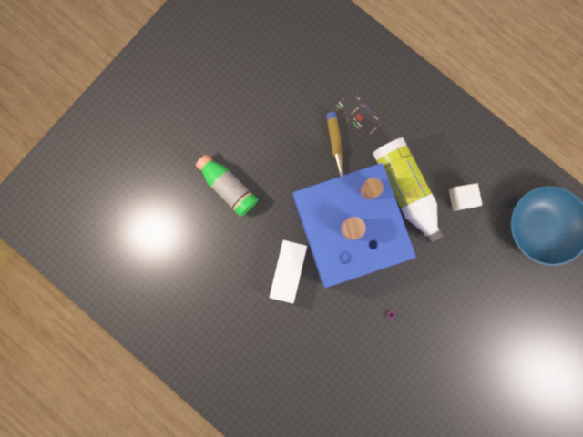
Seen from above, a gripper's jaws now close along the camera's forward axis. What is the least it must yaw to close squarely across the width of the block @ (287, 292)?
Around 76 degrees

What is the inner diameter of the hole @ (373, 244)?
Around 0.7 inches

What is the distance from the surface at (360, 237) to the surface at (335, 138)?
Around 8.1 inches

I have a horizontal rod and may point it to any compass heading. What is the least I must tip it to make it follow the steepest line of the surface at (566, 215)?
Around 36 degrees

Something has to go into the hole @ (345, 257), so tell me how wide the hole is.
Around 0.9 inches

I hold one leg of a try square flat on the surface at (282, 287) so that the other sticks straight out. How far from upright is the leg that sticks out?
Around 0 degrees

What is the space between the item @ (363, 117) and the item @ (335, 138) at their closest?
Around 0.3 inches

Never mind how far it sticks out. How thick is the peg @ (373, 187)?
Around 1.3 inches

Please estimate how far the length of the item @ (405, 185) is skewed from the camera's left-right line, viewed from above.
Around 64 degrees

